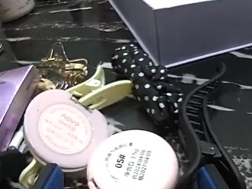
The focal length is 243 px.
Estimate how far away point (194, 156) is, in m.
0.12
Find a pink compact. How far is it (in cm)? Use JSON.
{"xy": [133, 173], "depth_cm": 11.9}
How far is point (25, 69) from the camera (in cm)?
18.3
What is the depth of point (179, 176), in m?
0.12
